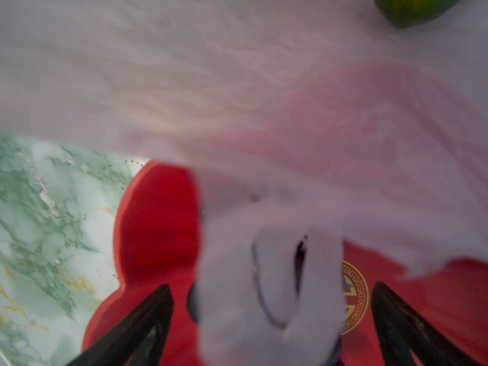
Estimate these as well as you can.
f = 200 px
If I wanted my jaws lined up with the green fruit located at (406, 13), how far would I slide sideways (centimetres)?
That's 6.8 cm right.

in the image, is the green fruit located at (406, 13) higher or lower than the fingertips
The green fruit located at (406, 13) is higher in the image.

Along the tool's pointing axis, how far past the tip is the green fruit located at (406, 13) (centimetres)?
It's 6.2 cm.

